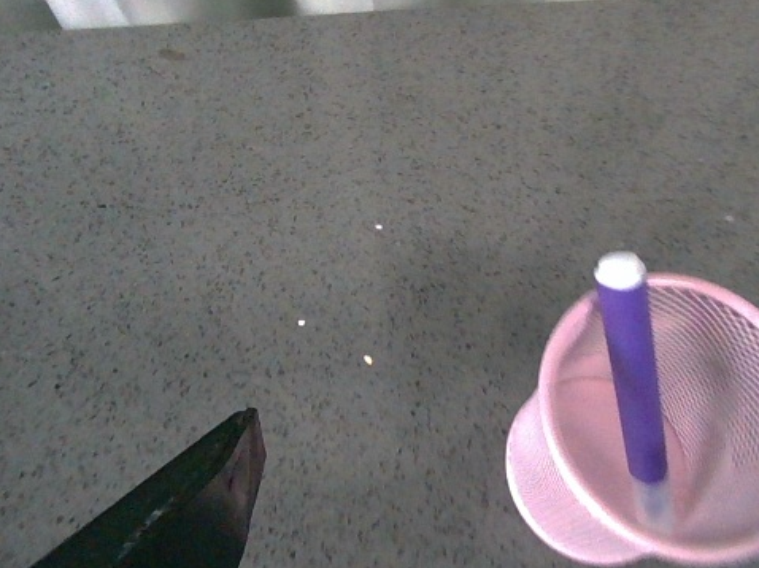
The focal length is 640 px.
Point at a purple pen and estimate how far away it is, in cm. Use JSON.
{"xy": [620, 275], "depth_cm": 18.6}
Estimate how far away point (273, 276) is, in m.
0.31
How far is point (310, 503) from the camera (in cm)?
26.1
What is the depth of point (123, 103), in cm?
35.3
